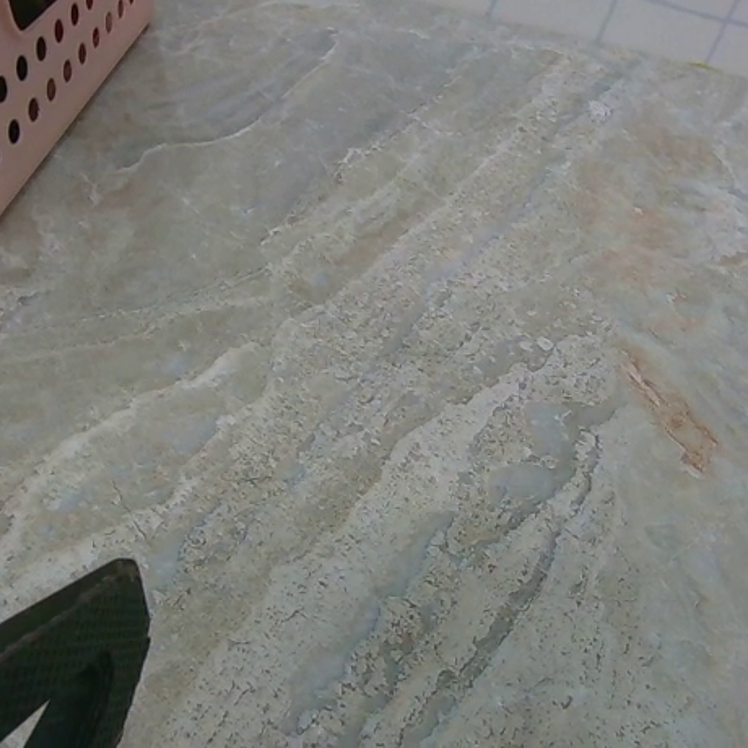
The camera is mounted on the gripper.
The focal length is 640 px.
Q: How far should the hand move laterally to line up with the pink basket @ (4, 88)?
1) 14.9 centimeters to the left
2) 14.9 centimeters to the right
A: 1
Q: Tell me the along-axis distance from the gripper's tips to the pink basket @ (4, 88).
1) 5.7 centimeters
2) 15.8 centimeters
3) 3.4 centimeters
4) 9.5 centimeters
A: 2
